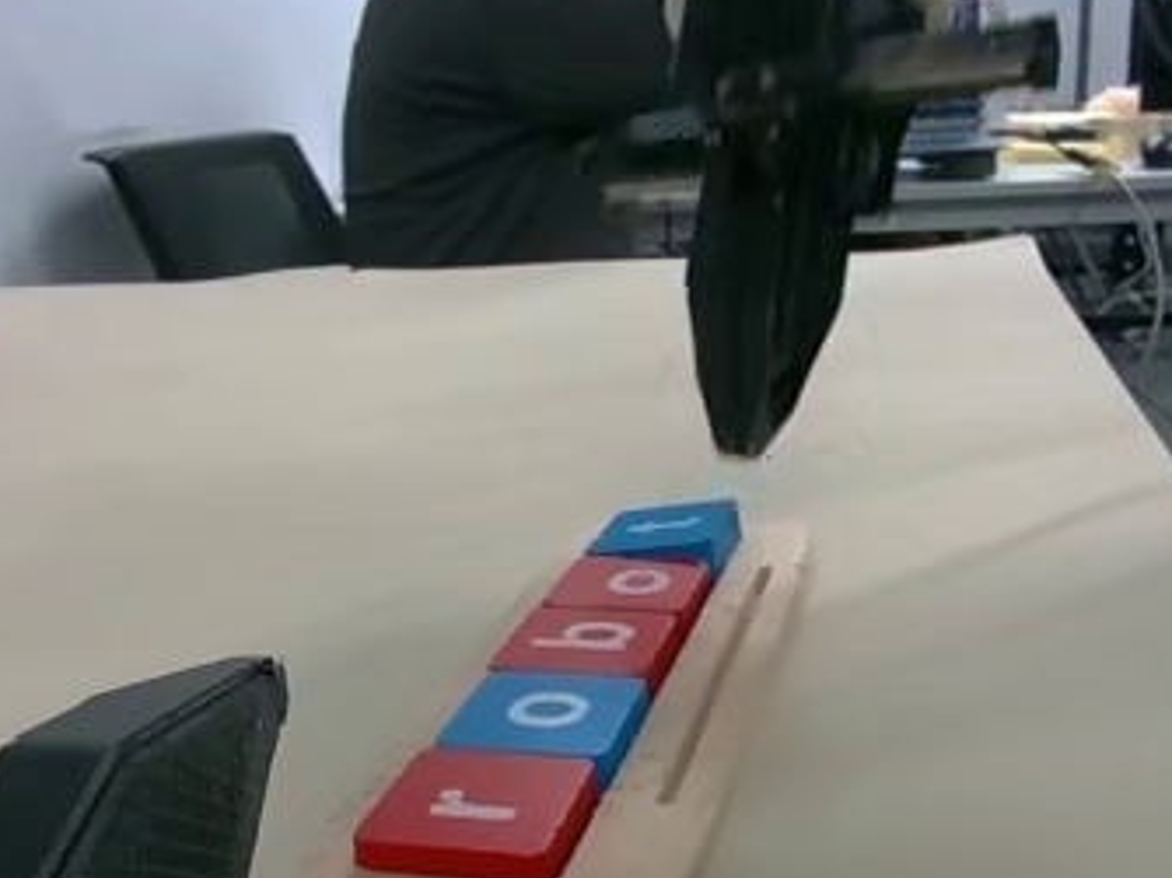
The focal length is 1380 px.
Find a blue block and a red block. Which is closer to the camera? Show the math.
Blue block: at (589, 718), depth ~ 22.2 cm
Red block: at (488, 816), depth ~ 19.7 cm
Depths: 19.7 < 22.2
Closer: red block
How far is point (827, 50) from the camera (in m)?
0.249
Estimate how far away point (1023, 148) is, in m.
1.284
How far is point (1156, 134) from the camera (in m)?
1.255
